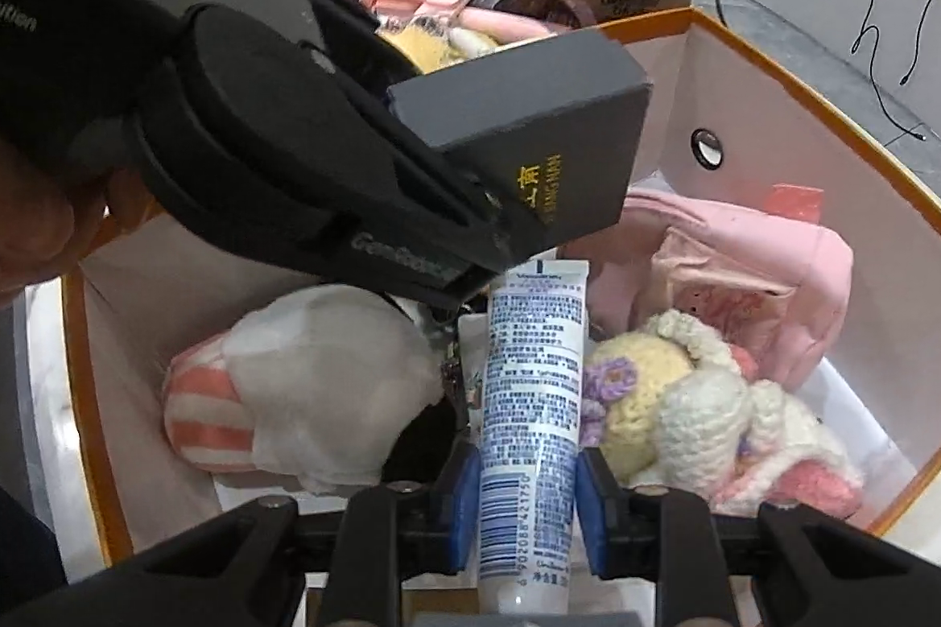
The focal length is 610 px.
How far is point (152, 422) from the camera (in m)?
0.193
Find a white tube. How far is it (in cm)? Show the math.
Pixel: (531, 418)
Edge pixels: (482, 433), (578, 439)
Apparent size = √((578 − 482)² + (439 − 433)²) = 96 px
Actual size ≈ 2.2 cm
Depth = focal length × actual size / apparent size = 610 × 2.2 / 96 = 14.0 cm
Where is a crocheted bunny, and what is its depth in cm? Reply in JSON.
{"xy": [710, 410], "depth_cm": 17.4}
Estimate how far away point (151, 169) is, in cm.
7.1
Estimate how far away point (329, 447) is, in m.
0.194
